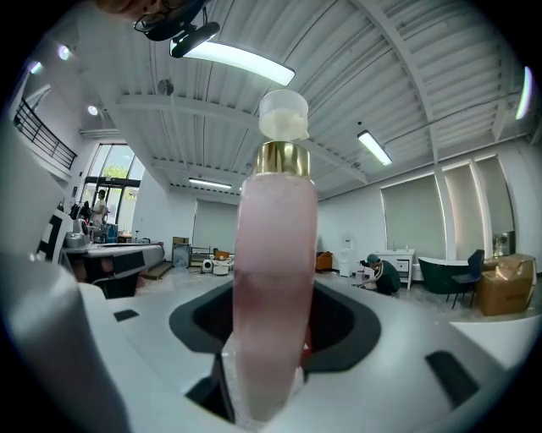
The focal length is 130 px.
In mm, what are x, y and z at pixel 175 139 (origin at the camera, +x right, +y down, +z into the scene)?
(-1998, -1564, 1996)

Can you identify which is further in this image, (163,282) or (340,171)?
(340,171)

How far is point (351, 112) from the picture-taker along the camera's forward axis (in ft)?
4.627

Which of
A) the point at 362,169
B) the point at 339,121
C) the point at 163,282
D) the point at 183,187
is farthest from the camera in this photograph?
the point at 183,187

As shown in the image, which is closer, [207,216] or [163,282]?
[163,282]

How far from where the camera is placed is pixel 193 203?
4713mm

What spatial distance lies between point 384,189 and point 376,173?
0.529m

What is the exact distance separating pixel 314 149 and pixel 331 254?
3.592 meters

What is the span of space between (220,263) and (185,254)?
1.370 m

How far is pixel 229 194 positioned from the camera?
17.499 ft

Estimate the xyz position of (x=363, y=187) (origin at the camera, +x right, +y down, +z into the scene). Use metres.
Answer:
(2.863, -0.933, 3.542)

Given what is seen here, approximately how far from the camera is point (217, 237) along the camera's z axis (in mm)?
5086

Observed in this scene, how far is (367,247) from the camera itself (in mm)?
3235

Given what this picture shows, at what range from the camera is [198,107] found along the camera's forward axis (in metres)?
1.263

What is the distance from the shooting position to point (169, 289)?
1972 millimetres

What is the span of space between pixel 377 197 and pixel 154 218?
7731 millimetres

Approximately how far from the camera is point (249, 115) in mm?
1607

